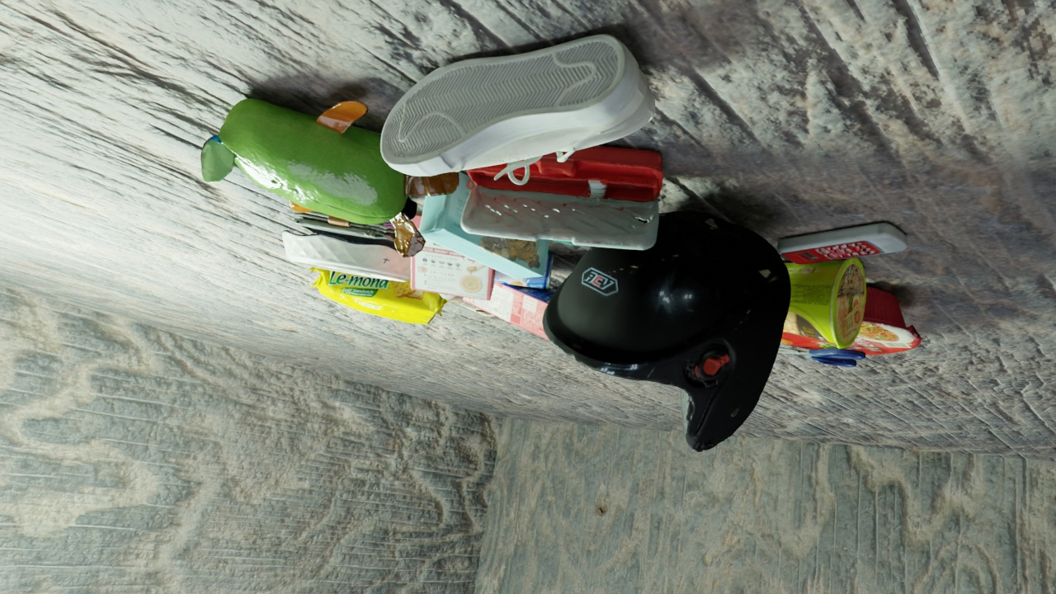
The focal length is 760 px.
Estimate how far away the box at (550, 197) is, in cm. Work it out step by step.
Edge pixels: (467, 187), (658, 202)
Real span across the line of sight: about 19.4 cm
Apparent span = sqrt((658 - 467)^2 + (202 - 187)^2) = 192 px
Depth = focal length * real span / apparent span = 760 * 19.4 / 192 = 76.8 cm
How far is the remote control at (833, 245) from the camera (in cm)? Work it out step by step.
Edge pixels: (777, 251), (905, 235)
Real span across the line of sight: about 14.7 cm
Apparent span = sqrt((905 - 777)^2 + (251 - 235)^2) = 129 px
Depth = focal length * real span / apparent span = 760 * 14.7 / 129 = 86.6 cm
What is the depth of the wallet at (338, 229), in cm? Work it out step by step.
Edge pixels: (295, 220), (393, 236)
Real span across the line of sight: about 13.8 cm
Apparent span = sqrt((393 - 295)^2 + (236 - 220)^2) = 99 px
Depth = focal length * real span / apparent span = 760 * 13.8 / 99 = 105.9 cm
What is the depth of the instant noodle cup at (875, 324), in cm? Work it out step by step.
Edge pixels: (784, 328), (921, 338)
Real span across the line of sight: about 19.1 cm
Apparent span = sqrt((921 - 784)^2 + (338 - 328)^2) = 137 px
Depth = focal length * real span / apparent span = 760 * 19.1 / 137 = 106.0 cm
